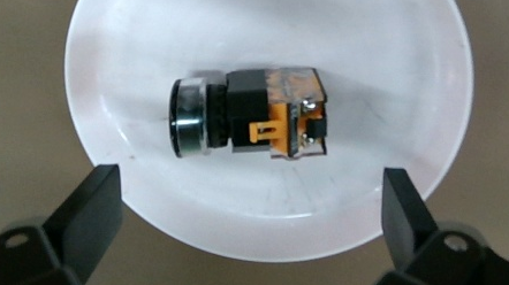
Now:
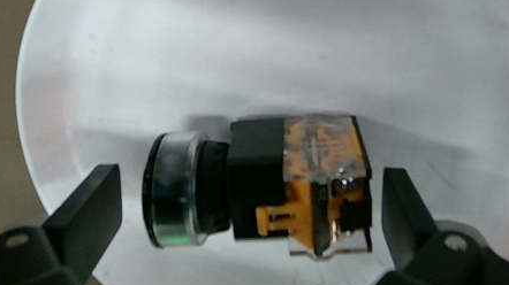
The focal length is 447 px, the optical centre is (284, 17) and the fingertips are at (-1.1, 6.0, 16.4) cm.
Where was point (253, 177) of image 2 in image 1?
[248, 101]
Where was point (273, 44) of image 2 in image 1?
[256, 17]
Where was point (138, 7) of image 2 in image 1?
out of view
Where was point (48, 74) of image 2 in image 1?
[88, 37]
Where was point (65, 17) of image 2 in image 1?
out of view
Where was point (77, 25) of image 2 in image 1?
[111, 2]
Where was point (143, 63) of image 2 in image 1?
[159, 31]
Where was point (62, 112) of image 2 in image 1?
[95, 68]
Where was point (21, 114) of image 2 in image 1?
[67, 67]
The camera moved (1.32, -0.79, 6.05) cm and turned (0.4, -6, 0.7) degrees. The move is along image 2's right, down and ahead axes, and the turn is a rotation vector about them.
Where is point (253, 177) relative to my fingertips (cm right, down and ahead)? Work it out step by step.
Same point in image 1: (248, 101)
Lens distortion: small
Corrected for the turn = (248, 101) rotated by (-0.4, 6, -0.7) degrees = (296, 104)
Shift in y = 104 - 177 = -73 px
Pixels from centre = 104 - 17 = 87 px
Depth = (focal length * move down - pixels from centre * move ahead) / shift = (447 * (-0.79) - 87 * 6.05) / (-73) = (-353.13 - 526.35) / (-73) = -879.48 / (-73) = 12.0 cm
Right of the camera = (x - centre x) * depth / focal length = (253 - 284) * 12.0 / 447 = -0.8 cm
Down from the camera = (y - centre y) * depth / focal length = (177 - 17) * 12.0 / 447 = 4.3 cm
From the fingertips = (right, down, depth) - fingertips = (-0.8, 4.3, 12.0) - (-1.1, 6.0, 16.4) = (0.3, -1.7, -4.4) cm
If I closed now, would that point be between the fingertips? no
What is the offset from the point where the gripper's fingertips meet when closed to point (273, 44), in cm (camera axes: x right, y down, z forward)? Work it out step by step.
Same point in image 1: (256, 17)
Lens distortion: small
Corrected for the turn = (256, 17) rotated by (-0.4, 6, -0.7) degrees = (303, 20)
Shift in x = 303 - 273 = 30 px
Pixels from centre = 303 - 284 = 19 px
Depth = (focal length * move right - pixels from centre * move ahead) / shift = (447 * 1.32 - 19 * 6.05) / 30 = (590.04 - 114.95) / 30 = 475.09 / 30 = 15.8 cm
Right of the camera = (x - centre x) * depth / focal length = (273 - 284) * 15.8 / 447 = -0.4 cm
Down from the camera = (y - centre y) * depth / focal length = (44 - 17) * 15.8 / 447 = 1.0 cm
From the fingertips = (right, down, depth) - fingertips = (-0.4, 1.0, 15.8) - (-1.1, 6.0, 16.4) = (0.7, -5.0, -0.6) cm
If I closed now, would that point be between the fingertips? no
